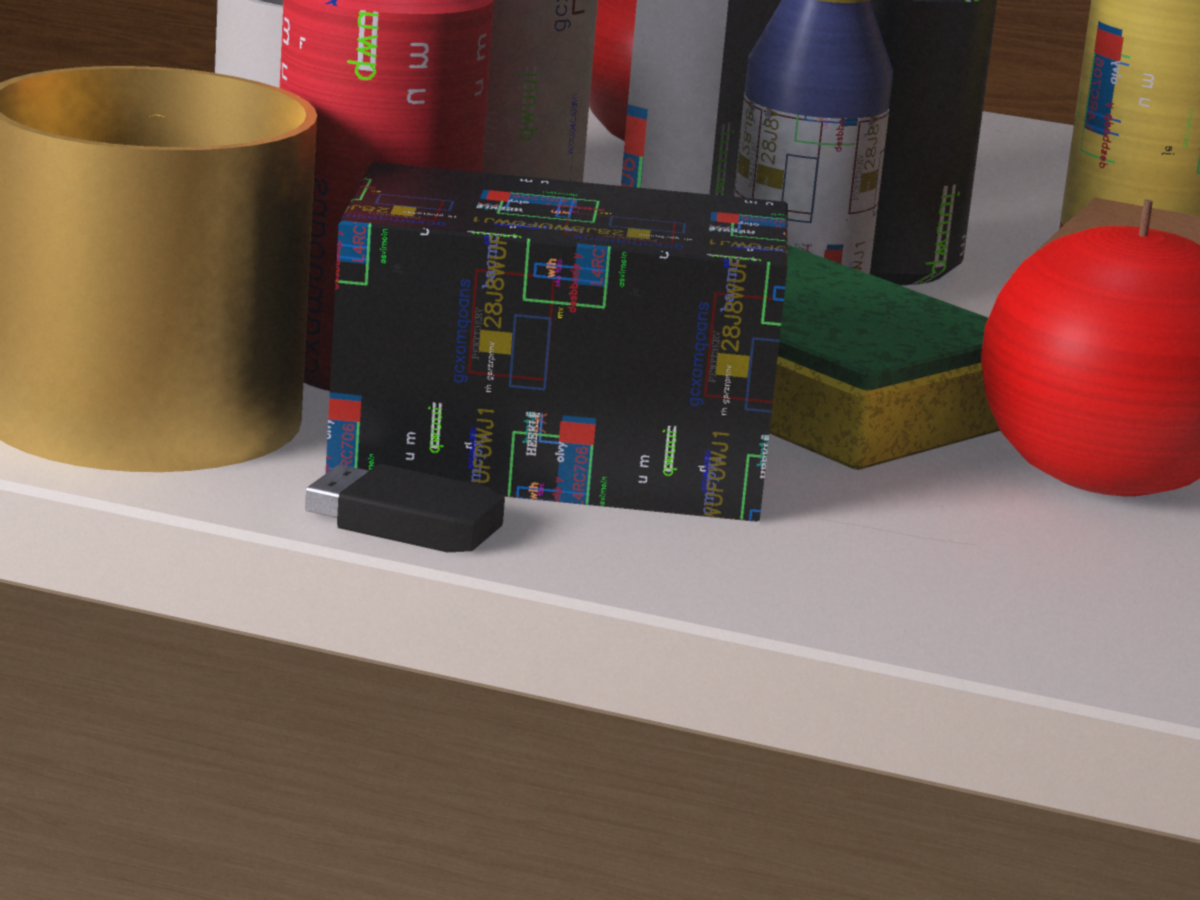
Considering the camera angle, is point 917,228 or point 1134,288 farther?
point 917,228

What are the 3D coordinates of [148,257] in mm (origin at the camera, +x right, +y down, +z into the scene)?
(-120, -51, 797)

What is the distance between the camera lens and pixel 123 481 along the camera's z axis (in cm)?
81.1

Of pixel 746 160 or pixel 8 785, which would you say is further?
pixel 8 785

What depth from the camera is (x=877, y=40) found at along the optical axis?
96.8 cm

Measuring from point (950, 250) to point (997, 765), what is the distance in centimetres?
34.1

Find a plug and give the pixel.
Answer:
(408, 506)

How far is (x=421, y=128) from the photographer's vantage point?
2.817 feet

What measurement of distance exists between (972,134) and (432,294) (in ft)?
0.966

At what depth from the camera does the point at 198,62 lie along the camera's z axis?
4.528 meters

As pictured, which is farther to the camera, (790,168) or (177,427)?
(790,168)

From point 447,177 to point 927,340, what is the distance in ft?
0.499

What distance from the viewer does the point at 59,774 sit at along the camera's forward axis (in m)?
2.611

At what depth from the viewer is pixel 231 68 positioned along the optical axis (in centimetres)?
98.6

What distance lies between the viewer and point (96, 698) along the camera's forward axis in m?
2.758

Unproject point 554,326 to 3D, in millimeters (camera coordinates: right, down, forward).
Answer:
(-12, -33, 804)

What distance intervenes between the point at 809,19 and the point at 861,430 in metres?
0.166

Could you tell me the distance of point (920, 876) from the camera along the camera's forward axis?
8.415 ft
